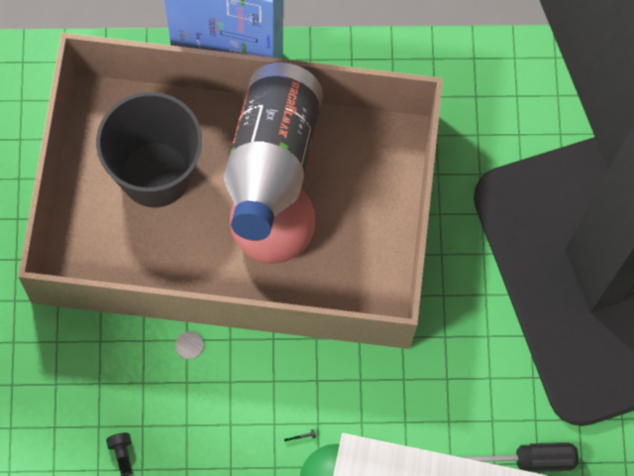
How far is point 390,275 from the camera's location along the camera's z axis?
138.7 centimetres

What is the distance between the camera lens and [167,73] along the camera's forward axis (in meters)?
1.408

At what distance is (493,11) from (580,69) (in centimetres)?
105.4

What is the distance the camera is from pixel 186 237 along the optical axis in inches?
54.80

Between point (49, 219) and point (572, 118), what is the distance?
0.433 m

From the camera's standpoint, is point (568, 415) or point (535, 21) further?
point (535, 21)

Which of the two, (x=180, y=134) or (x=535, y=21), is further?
(x=535, y=21)

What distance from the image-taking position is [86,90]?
1427mm

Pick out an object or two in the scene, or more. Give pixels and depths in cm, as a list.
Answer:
- bottle (271, 146): 129.0 cm
- screwdriver (539, 457): 132.8 cm

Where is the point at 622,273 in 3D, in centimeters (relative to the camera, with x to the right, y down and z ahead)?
(22.3, 2.6, 127.4)

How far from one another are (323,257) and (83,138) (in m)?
0.218

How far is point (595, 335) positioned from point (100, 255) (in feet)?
1.298

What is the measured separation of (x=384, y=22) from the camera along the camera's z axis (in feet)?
7.629

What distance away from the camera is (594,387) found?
1356mm

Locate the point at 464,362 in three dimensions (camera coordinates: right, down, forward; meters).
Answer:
(0.115, 0.097, 1.370)

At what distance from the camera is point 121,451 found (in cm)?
132.8

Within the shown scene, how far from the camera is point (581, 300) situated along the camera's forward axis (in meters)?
1.377
